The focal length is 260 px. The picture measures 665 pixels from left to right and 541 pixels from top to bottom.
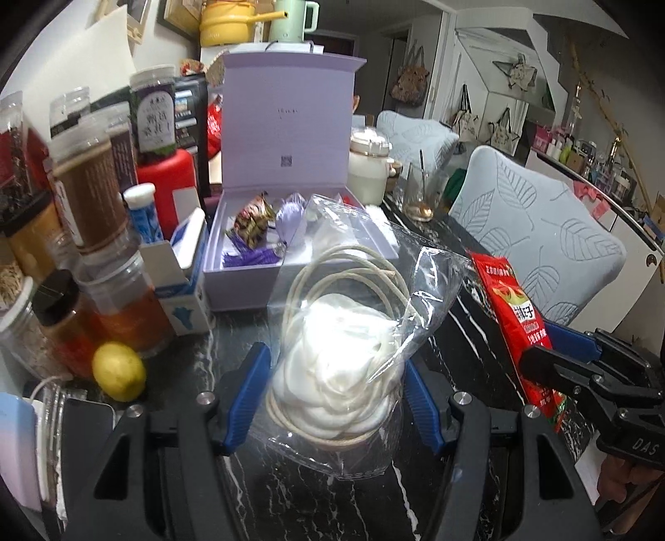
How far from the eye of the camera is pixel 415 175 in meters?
0.458

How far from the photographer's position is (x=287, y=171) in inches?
15.88

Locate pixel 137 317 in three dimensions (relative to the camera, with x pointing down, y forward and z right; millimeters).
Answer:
(33, 181, -176)

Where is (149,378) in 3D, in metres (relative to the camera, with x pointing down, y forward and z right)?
(0.098, 0.193, -0.182)

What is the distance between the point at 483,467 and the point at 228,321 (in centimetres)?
27.0

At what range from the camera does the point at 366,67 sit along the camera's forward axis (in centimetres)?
261.9

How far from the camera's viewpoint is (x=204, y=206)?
0.410 meters

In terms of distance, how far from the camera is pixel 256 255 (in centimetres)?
32.9

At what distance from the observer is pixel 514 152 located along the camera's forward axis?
1.887 metres

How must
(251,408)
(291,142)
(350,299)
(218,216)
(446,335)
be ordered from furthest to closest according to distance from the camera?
(291,142) → (218,216) → (446,335) → (350,299) → (251,408)

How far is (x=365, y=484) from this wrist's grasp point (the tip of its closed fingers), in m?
0.135

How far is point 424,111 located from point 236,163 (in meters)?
1.957

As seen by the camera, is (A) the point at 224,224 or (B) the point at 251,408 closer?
(B) the point at 251,408

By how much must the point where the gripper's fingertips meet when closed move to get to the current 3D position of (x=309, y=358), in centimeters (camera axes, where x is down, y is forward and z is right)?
(-0.5, -3.5, -0.8)

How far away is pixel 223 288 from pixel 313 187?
26.0 centimetres

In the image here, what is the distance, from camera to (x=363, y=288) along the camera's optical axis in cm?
11.5

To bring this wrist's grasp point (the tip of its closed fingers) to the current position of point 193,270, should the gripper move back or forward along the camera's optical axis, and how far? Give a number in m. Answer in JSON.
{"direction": "forward", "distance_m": 0.079}

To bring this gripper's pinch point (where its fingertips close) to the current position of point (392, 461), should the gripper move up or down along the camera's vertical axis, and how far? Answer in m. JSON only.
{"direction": "down", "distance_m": 0.117}

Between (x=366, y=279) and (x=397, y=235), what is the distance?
2.5 centimetres

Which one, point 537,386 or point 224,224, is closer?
point 537,386

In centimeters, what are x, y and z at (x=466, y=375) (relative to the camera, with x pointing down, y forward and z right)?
(10.6, 24.4, 15.2)

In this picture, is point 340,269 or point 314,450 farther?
point 340,269

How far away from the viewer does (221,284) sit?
0.249 meters

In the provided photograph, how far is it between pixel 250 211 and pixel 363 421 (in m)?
0.316

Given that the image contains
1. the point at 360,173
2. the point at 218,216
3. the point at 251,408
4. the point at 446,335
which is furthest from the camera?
the point at 360,173

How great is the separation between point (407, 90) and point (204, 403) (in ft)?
8.336

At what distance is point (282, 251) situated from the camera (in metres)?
0.344
